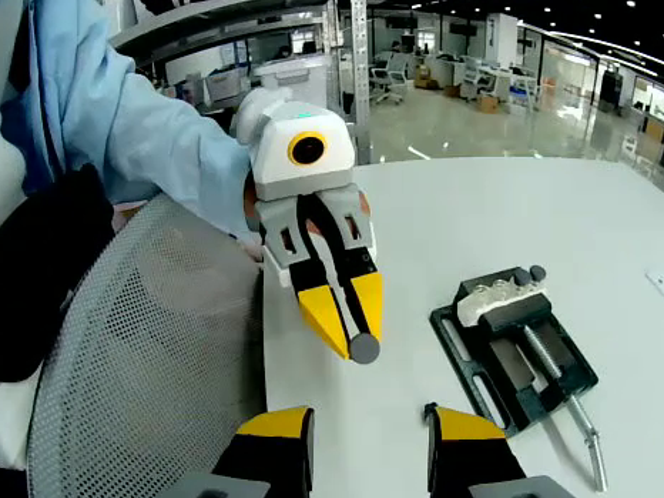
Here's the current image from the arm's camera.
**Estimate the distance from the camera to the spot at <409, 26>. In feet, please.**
14.6 feet.

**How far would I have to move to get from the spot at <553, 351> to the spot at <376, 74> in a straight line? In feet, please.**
15.4 feet.

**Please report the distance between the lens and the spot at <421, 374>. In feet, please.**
0.8 feet.

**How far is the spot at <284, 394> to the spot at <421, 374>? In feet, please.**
0.4 feet.

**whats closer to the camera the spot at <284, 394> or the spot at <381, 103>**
The spot at <284, 394>.

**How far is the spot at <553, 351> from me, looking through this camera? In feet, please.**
0.7 feet.

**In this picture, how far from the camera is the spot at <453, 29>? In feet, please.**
14.0 feet.

